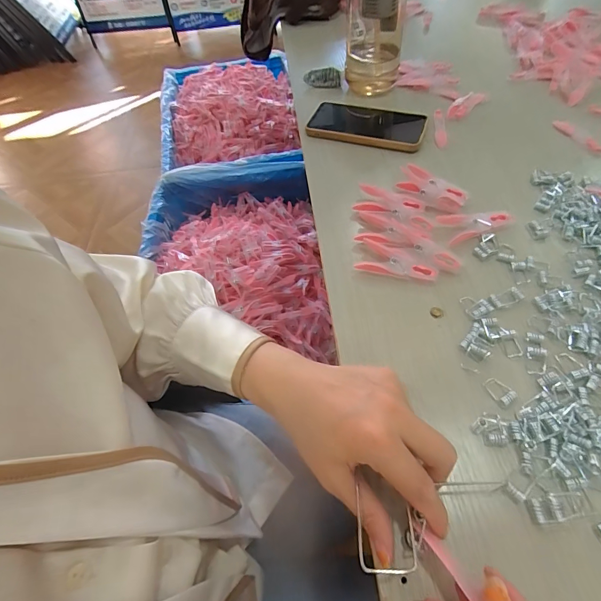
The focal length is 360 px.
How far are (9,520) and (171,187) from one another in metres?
0.959

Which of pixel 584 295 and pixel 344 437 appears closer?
pixel 344 437

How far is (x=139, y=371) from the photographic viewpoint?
32.7 centimetres

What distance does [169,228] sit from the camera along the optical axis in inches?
39.33

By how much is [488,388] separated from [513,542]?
0.329ft

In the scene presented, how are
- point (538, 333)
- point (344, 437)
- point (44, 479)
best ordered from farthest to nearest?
point (538, 333) → point (344, 437) → point (44, 479)

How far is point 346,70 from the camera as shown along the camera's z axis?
1.757ft

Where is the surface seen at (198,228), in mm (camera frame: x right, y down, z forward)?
(-257, -183, 911)

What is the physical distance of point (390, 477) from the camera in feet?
0.696

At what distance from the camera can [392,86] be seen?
52.3 centimetres

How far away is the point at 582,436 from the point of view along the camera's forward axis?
25.0 cm

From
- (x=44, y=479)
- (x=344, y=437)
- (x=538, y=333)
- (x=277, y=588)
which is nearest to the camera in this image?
(x=44, y=479)

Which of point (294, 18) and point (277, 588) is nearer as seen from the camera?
point (277, 588)

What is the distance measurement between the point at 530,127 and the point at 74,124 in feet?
8.331

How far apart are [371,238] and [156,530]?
294mm

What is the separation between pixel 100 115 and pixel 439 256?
2414mm

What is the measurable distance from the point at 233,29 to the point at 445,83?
7.551ft

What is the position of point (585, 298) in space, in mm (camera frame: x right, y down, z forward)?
(255, -3, 310)

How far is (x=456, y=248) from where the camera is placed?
0.352m

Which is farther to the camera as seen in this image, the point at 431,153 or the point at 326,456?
the point at 431,153

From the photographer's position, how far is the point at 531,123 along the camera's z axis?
0.452 metres

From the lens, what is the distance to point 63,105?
2.174 meters

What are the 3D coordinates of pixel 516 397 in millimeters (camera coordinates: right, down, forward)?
(168, 75, 274)
